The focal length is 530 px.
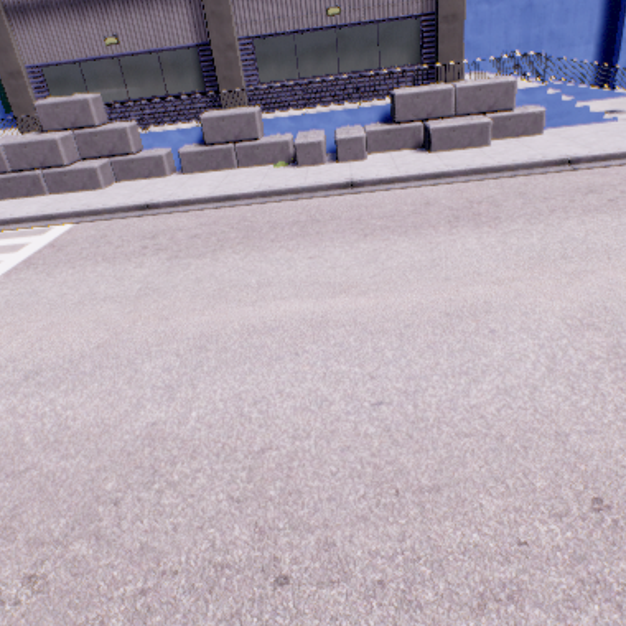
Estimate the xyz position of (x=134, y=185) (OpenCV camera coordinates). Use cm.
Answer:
(-610, -428, 1858)

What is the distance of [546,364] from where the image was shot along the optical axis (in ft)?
20.9

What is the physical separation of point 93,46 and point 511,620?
880 inches

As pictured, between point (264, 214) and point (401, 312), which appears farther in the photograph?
point (264, 214)

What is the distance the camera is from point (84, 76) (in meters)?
20.7

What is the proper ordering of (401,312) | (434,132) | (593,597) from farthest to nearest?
(434,132), (401,312), (593,597)

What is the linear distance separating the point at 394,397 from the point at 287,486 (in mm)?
1780

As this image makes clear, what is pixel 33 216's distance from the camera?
1611 centimetres

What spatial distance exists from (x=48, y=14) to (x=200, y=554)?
21.5 m

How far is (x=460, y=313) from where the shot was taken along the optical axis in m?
7.83

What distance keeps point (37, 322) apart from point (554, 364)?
332 inches

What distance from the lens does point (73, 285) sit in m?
10.9

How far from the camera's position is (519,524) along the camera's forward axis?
4273 millimetres

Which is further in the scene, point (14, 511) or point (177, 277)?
point (177, 277)

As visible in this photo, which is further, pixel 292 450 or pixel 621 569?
pixel 292 450

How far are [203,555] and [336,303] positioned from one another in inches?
197

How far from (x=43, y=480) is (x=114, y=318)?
13.3ft

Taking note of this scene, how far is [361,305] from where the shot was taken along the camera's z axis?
27.8ft

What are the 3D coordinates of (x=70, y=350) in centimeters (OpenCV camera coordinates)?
(-379, 61, 828)

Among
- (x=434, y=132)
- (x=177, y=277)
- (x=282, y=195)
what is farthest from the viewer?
(x=434, y=132)

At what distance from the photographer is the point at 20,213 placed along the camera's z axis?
1662 cm

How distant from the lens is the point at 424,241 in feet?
35.7

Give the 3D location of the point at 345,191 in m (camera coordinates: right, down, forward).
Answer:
(0.92, -3.32, 15.10)
